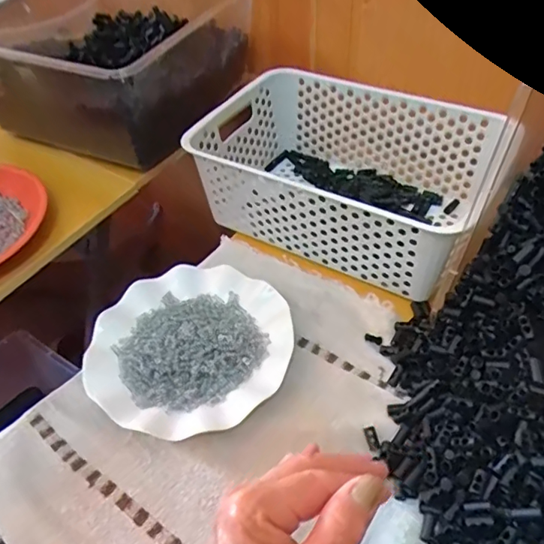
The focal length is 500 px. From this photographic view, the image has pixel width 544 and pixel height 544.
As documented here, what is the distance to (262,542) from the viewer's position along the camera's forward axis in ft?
0.799

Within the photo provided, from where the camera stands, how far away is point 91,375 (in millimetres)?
440

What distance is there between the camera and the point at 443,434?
0.374 m

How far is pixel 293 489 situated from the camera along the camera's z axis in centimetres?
27.1

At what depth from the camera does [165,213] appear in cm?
119.9

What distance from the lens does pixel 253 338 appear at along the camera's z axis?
1.528 feet

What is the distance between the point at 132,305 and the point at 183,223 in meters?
0.784

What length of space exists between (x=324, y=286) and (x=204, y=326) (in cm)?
13.8

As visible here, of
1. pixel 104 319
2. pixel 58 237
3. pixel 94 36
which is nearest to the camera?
pixel 104 319

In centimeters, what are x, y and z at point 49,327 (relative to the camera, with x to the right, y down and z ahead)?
(-39.6, 9.9, 89.3)

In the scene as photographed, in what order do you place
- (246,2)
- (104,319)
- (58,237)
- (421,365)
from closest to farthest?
(421,365) < (104,319) < (58,237) < (246,2)

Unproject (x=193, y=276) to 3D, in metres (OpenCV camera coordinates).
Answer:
(-0.082, 0.005, 0.523)

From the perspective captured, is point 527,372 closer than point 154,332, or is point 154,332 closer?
point 527,372

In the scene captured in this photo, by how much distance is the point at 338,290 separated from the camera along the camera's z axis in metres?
0.522

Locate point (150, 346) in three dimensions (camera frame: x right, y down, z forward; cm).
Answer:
(-11.1, 6.8, 45.7)

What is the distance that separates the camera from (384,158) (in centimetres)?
63.2

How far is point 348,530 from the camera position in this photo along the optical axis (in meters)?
0.251

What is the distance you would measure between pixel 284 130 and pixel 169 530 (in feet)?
1.635

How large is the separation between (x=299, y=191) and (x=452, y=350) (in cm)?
19.9

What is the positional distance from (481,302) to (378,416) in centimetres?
12.9

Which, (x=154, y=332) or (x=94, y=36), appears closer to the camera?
(x=154, y=332)

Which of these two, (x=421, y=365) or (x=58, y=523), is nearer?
(x=58, y=523)

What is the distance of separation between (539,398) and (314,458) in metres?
0.185
